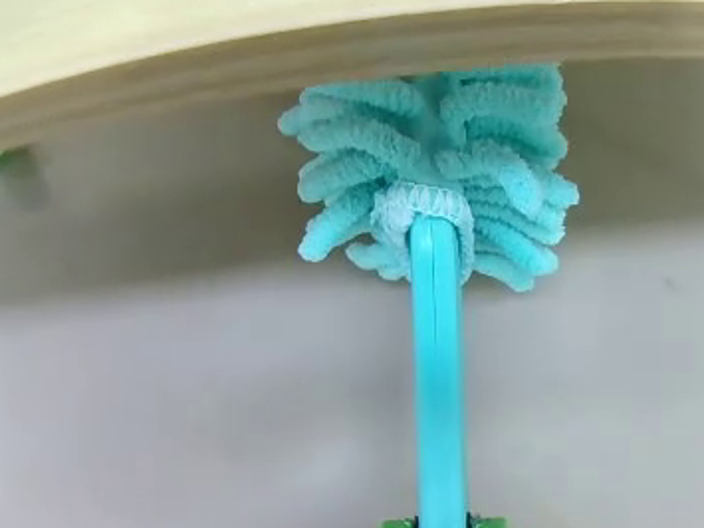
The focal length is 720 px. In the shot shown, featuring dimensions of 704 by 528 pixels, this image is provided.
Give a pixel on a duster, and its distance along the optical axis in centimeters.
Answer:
[429,171], 15.3 centimeters

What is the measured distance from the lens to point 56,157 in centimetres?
25.9

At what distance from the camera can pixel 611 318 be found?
219mm

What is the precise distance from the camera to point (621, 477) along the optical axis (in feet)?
0.678

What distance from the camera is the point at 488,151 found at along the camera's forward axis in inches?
6.06

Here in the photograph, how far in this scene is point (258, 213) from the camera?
9.52 inches

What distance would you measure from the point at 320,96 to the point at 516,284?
66 millimetres

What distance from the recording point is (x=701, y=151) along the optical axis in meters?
0.229

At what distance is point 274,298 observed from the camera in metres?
0.234

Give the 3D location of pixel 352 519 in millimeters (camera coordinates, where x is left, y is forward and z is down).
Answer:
(1, 214, 79)

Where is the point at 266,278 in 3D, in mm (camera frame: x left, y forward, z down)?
(28, 236, 5)

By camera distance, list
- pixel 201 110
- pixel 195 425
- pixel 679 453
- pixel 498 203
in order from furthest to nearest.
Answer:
pixel 201 110, pixel 195 425, pixel 679 453, pixel 498 203

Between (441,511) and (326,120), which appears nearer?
(441,511)

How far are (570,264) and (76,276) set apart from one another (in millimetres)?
170

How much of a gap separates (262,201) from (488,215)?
0.343ft

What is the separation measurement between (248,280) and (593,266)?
113 millimetres

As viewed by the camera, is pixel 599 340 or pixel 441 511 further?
pixel 599 340

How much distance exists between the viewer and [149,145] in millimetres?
254
